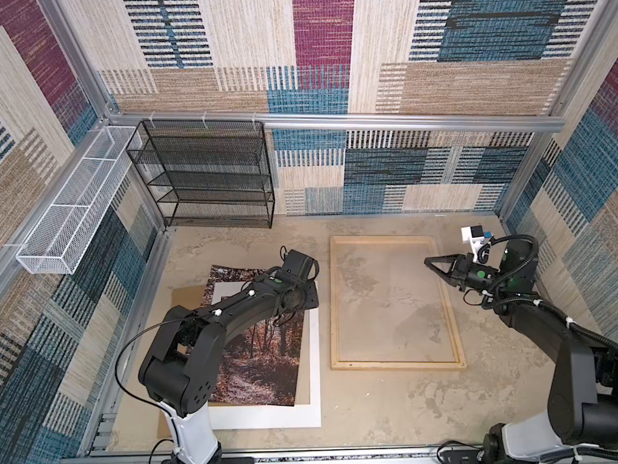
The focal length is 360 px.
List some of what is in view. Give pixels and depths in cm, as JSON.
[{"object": "black wire mesh shelf", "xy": [202, 173], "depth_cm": 112.7}]
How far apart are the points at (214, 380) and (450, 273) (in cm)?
53.9
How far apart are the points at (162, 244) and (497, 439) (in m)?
1.080
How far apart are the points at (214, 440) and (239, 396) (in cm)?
20.3
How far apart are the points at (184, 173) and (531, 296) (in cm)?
99.6
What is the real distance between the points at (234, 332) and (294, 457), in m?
0.400
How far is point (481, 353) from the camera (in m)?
0.925
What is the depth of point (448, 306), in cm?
99.5
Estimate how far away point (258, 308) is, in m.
0.627
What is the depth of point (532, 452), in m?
0.590
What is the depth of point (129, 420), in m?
0.826
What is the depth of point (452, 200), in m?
1.240
